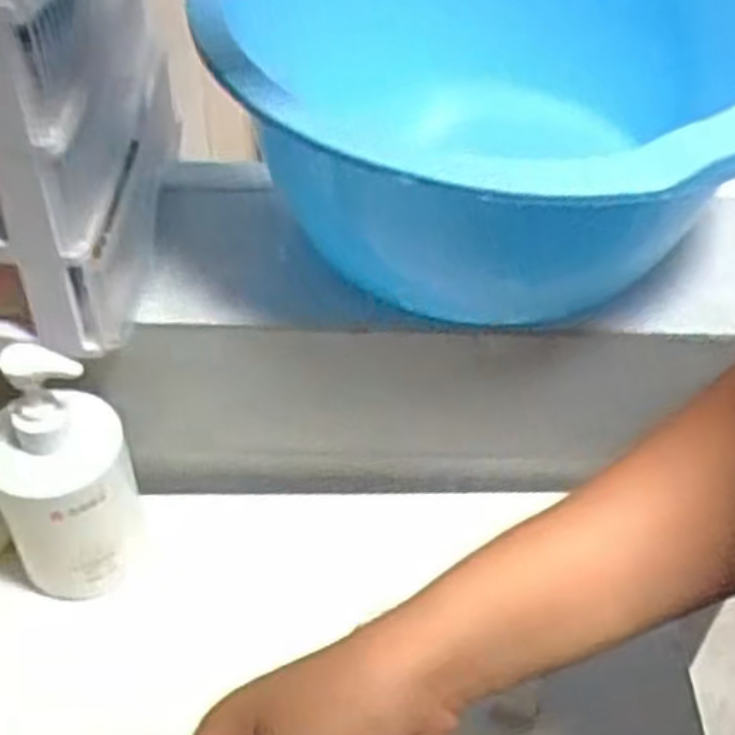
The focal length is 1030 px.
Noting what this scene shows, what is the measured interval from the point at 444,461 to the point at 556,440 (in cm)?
7.5

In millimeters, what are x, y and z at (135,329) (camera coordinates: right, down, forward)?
(-133, -21, 591)

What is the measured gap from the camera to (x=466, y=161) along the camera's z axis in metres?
0.772

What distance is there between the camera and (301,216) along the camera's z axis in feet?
1.942

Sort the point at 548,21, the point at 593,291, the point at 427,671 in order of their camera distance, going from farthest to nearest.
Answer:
the point at 548,21, the point at 593,291, the point at 427,671

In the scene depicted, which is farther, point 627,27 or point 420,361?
point 627,27

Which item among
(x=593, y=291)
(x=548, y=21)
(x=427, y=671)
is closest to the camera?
(x=427, y=671)

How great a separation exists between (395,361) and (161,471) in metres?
0.176

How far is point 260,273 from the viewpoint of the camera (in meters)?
0.627

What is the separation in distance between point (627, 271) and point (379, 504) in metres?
0.236

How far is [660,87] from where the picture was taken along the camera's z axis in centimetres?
82.5

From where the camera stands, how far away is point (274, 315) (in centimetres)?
60.4

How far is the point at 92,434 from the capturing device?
22.89 inches

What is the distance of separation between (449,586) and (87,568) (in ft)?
0.955

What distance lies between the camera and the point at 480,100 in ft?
2.463

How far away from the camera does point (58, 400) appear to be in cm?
56.9

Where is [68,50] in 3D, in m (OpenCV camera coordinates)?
(-0.140, -0.148, 0.489)

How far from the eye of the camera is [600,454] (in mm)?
676

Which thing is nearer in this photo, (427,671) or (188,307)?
(427,671)

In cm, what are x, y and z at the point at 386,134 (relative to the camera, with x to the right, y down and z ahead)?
(1.3, -16.2, 72.1)

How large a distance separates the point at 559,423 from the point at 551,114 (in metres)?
0.257

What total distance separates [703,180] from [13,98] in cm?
31.0

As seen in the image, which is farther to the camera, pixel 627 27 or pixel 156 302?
pixel 627 27
